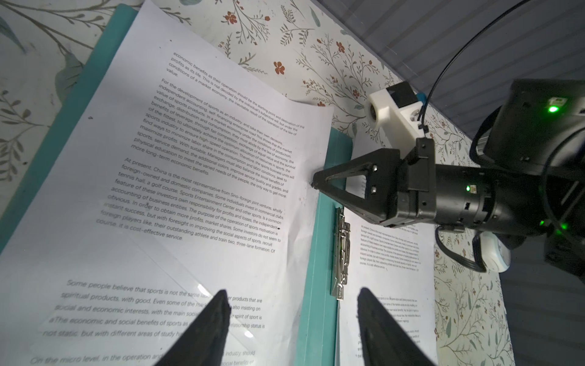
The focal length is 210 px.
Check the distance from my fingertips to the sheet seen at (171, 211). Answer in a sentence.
I estimate 12.5 cm.

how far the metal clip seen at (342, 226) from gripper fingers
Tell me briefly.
Around 17.7 cm, I'd say.

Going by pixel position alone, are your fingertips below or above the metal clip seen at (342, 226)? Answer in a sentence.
In the 2D image, the fingertips are below the metal clip seen at (342, 226).

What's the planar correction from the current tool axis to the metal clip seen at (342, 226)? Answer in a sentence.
Move 6.5 cm right and 7.5 cm down.

